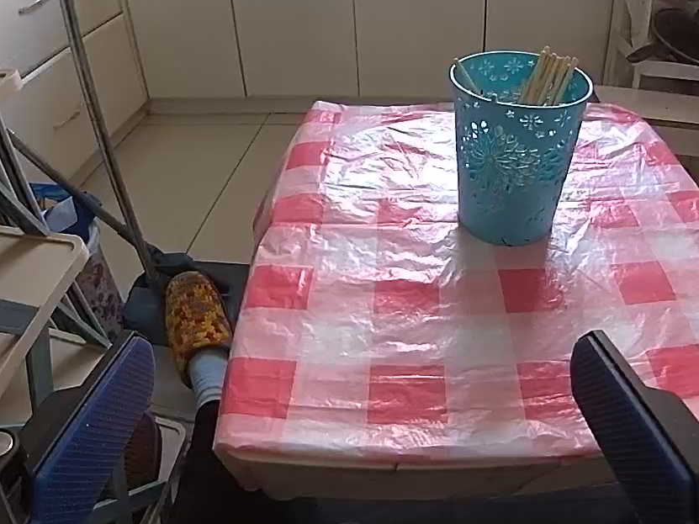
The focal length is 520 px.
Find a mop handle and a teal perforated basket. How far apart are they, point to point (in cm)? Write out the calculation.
Mop handle: at (93, 98), depth ≈ 62.3 cm
Teal perforated basket: at (518, 161), depth ≈ 43.1 cm
Difference across the image ≈ 50.2 cm
Depth difference = 62.3 - 43.1 = 19.2 cm
Distance = sqrt(difference across the image^2 + depth difference^2) = sqrt(50.2^2 + 19.2^2) = 53.7 cm
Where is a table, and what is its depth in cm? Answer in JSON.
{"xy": [413, 473], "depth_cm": 31.4}
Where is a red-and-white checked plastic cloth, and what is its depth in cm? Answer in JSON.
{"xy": [497, 309], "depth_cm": 42.7}
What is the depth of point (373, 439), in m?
0.326
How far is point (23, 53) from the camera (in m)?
1.069
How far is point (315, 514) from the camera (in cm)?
46.6
